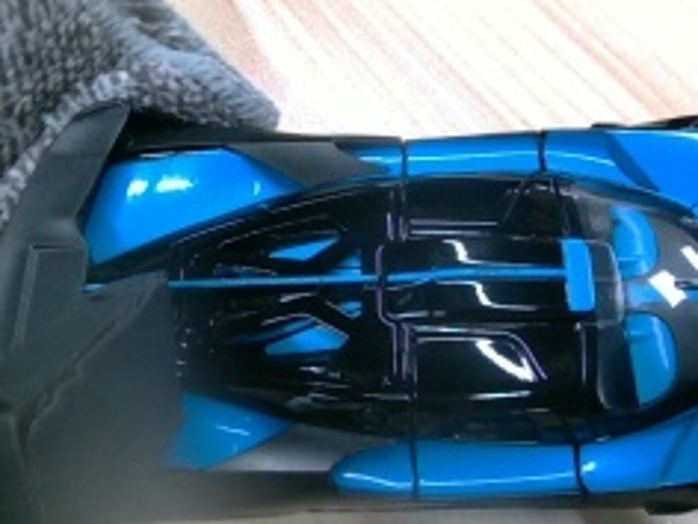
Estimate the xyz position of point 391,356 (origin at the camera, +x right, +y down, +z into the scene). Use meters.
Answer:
(0.006, 0.014, 0.093)

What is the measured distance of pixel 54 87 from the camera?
11.1 centimetres

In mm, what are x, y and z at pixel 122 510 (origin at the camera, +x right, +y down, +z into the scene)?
(-25, 27, 72)

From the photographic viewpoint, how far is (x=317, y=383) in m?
0.096

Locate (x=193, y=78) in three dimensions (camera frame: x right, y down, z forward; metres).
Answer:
(-0.027, -0.032, 0.115)

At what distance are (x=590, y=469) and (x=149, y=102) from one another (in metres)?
0.093

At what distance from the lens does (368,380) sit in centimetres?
9.4

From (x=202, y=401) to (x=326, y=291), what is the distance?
0.083ft

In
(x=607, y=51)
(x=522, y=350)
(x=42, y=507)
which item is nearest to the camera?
(x=42, y=507)

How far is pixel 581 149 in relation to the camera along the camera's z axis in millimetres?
112

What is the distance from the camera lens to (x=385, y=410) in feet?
0.306

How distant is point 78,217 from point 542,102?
101 mm

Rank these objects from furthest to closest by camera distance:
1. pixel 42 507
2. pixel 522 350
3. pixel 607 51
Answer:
pixel 607 51 > pixel 522 350 > pixel 42 507

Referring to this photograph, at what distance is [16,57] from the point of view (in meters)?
0.107

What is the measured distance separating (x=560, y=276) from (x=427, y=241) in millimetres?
20

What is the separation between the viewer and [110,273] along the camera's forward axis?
107 mm

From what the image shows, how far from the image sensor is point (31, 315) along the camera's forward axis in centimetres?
9.9

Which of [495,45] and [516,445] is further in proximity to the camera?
[495,45]

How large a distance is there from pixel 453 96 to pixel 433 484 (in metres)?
0.090

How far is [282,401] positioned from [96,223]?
0.142 ft

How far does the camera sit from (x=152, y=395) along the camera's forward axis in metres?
0.078

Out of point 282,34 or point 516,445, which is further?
point 282,34

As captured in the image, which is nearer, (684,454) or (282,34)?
(684,454)
